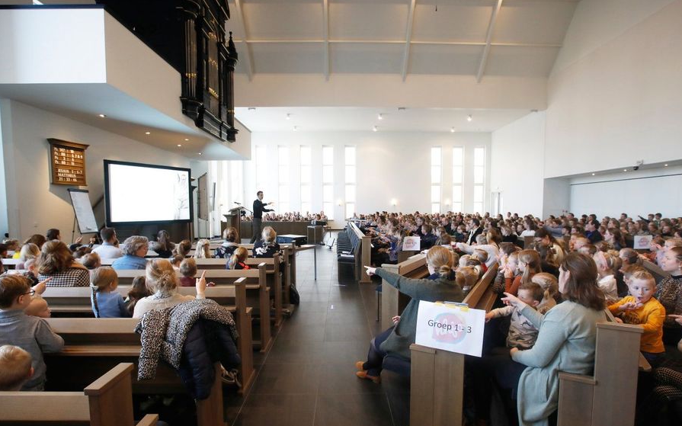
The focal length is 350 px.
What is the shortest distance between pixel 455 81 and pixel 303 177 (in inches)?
391

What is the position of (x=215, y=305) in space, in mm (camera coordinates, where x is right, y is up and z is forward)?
(-746, -555, 2086)

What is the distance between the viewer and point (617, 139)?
9.62 m

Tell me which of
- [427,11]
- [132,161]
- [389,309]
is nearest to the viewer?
[389,309]

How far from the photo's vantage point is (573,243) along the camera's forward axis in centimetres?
418

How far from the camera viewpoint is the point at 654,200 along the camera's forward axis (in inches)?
381

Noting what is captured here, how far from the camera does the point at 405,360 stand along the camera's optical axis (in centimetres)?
261

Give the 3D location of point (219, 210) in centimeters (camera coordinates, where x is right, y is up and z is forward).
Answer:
(-554, 9, 1612)

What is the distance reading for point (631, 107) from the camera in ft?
30.0

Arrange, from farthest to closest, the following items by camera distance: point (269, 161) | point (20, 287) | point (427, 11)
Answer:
point (269, 161), point (427, 11), point (20, 287)

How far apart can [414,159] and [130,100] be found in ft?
52.5

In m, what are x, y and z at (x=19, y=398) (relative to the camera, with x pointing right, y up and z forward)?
(-1.23, -0.71, 1.35)

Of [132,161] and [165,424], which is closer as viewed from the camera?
[165,424]

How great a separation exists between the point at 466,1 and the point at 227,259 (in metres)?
11.2

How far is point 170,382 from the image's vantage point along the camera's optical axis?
2.25 meters

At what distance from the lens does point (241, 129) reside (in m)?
12.5

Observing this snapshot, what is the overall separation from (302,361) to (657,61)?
35.3 ft

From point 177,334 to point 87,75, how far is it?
14.3 ft

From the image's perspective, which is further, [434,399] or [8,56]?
[8,56]

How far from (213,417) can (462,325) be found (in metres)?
1.75

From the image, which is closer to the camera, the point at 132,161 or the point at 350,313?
the point at 350,313

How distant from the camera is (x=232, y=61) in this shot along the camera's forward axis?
9.40 meters

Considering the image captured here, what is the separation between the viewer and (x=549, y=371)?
1.99 metres
